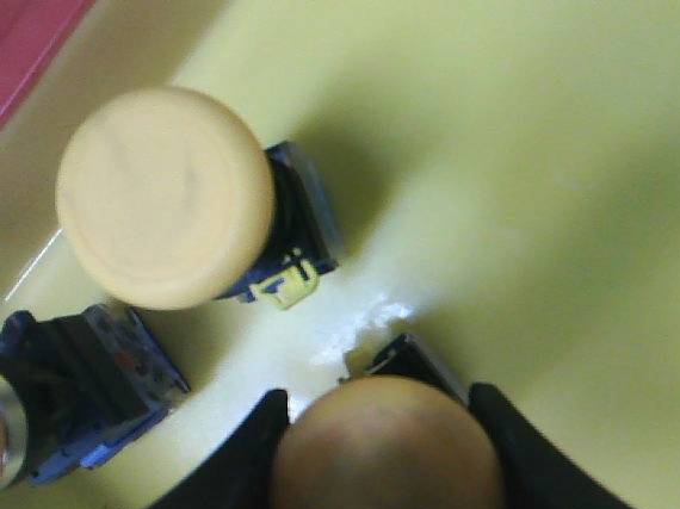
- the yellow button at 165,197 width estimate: 3.8 cm
